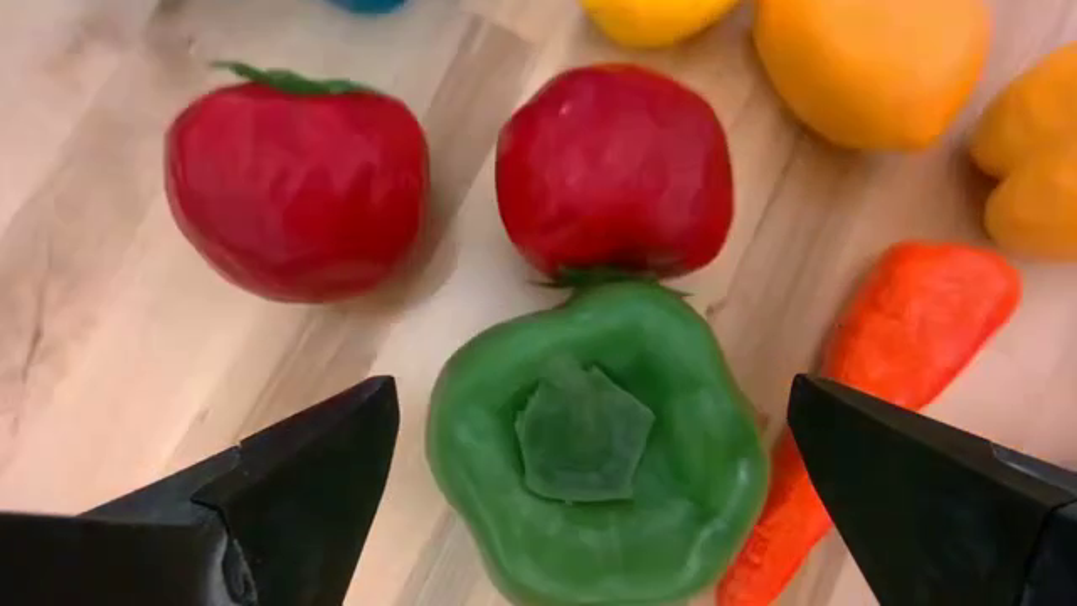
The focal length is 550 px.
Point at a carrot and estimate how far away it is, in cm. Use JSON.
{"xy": [933, 303], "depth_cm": 15.9}
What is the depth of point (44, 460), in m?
0.17
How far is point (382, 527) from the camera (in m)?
0.18
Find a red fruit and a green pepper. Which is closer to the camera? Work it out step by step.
Red fruit: at (615, 179), depth: about 13.6 cm
Green pepper: at (596, 455), depth: about 11.5 cm
Depths: 11.5 < 13.6
Answer: green pepper
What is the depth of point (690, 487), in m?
0.11
